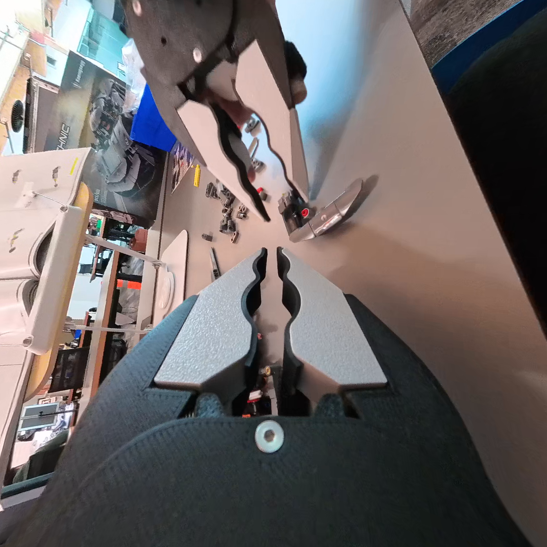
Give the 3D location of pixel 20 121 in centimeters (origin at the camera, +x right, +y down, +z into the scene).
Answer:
(-328.2, -194.9, 300.0)

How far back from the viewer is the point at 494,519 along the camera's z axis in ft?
0.137

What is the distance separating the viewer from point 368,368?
67mm

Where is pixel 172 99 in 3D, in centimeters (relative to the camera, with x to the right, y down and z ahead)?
(-7.2, -12.4, 16.6)

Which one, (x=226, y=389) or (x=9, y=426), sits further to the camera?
(x=9, y=426)

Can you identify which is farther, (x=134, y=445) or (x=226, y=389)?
(x=226, y=389)

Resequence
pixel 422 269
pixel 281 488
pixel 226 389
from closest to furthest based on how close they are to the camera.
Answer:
pixel 281 488
pixel 226 389
pixel 422 269

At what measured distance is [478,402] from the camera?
0.100m

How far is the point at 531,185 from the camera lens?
0.162 metres

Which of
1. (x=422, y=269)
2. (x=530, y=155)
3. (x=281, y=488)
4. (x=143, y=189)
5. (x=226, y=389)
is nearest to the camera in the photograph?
(x=281, y=488)

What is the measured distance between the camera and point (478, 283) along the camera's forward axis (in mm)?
107

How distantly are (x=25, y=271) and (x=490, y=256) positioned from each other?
475 millimetres

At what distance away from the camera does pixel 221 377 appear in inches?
2.56

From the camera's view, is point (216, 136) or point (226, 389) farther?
point (216, 136)

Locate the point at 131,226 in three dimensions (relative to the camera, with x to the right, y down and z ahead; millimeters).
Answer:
(-2934, -943, 4781)

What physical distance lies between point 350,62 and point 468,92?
109 millimetres

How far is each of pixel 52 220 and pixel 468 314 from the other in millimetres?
485

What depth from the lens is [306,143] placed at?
217 mm

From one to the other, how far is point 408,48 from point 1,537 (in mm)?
989

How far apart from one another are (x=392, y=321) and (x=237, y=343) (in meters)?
0.098

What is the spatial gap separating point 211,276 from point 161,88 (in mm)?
210

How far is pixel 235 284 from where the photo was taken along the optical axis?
0.330 feet

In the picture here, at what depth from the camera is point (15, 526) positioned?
1.568 ft
